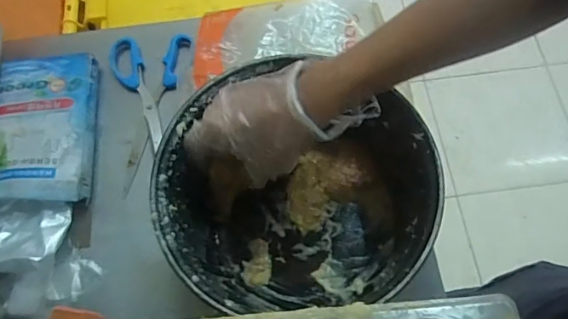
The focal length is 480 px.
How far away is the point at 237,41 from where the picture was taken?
0.56 meters

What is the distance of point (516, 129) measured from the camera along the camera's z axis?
1449 millimetres

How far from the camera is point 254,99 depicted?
384mm

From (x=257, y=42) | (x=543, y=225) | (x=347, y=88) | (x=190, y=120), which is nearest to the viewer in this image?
(x=347, y=88)

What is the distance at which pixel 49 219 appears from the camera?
0.49 meters

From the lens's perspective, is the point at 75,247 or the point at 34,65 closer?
the point at 75,247

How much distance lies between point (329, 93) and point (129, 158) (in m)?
0.28

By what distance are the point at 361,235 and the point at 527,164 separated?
117.4 centimetres

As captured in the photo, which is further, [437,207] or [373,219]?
[373,219]

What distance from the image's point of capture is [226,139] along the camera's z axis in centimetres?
38.7

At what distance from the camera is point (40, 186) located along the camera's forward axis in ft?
1.61

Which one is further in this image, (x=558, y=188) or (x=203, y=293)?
(x=558, y=188)

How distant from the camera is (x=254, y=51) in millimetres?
550

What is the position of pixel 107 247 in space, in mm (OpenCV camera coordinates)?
(-187, 93, 508)

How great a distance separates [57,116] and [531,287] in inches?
20.74

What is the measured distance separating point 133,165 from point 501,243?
1108 mm

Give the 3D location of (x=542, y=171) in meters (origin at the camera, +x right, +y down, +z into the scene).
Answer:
(0.786, 0.036, 1.465)

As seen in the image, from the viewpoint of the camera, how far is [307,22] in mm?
572

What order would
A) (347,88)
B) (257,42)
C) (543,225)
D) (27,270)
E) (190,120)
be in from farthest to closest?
1. (543,225)
2. (257,42)
3. (27,270)
4. (190,120)
5. (347,88)

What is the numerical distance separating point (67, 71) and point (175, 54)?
12.4 centimetres

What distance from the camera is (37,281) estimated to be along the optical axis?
462 mm

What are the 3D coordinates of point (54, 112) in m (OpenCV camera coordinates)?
(-0.252, -0.051, 0.529)

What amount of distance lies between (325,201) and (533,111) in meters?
1.17
